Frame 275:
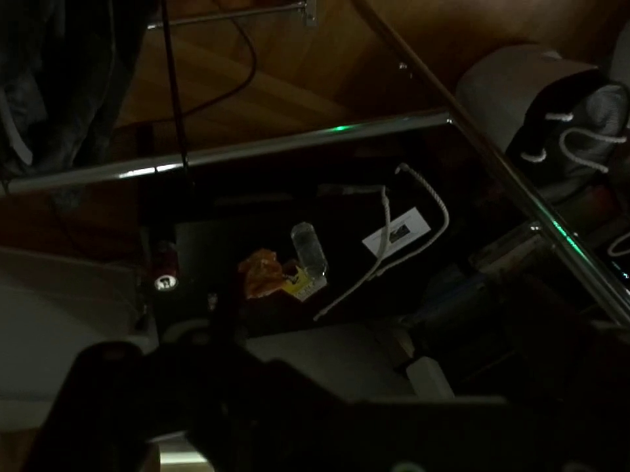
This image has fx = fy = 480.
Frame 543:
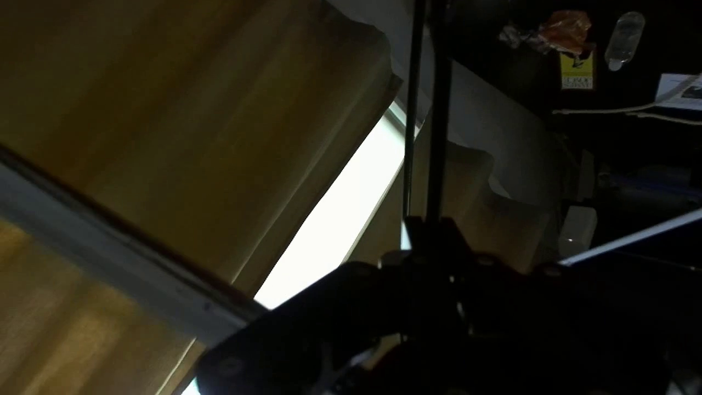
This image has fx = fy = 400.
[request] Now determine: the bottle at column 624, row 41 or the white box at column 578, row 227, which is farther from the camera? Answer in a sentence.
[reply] Measured from the camera, the farther of the bottle at column 624, row 41 and the white box at column 578, row 227 is the white box.
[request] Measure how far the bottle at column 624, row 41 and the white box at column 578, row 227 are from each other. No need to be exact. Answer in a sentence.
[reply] The distance of the bottle at column 624, row 41 from the white box at column 578, row 227 is about 0.8 m.
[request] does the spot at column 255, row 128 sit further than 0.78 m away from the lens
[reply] yep
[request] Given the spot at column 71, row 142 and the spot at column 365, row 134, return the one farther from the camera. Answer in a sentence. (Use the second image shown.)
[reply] Of the spot at column 71, row 142 and the spot at column 365, row 134, the more remote from the camera is the spot at column 365, row 134.
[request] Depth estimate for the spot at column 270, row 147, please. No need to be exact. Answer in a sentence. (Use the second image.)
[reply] The distance between the lens and the spot at column 270, row 147 is 1.1 m.
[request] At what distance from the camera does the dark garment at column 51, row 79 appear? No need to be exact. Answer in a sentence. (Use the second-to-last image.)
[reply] The dark garment at column 51, row 79 has a depth from the camera of 0.8 m.
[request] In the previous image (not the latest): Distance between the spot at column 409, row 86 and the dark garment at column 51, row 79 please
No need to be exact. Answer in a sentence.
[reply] The segment joining the spot at column 409, row 86 and the dark garment at column 51, row 79 has a length of 1.1 m.
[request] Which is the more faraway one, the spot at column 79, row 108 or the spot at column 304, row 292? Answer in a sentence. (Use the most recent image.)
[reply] For the spot at column 79, row 108 versus the spot at column 304, row 292, the deeper object is the spot at column 79, row 108.
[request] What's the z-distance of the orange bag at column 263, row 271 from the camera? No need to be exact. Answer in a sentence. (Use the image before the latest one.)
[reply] The orange bag at column 263, row 271 is at a depth of 1.2 m.
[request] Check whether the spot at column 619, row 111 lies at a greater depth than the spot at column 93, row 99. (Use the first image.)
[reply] yep
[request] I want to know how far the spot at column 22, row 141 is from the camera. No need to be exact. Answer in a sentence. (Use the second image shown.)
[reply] The spot at column 22, row 141 has a depth from the camera of 0.8 m.
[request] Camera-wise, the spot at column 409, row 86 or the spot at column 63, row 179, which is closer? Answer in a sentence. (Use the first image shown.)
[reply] Comparing the spot at column 409, row 86 and the spot at column 63, row 179, the smaller distance from the camera belongs to the spot at column 63, row 179.
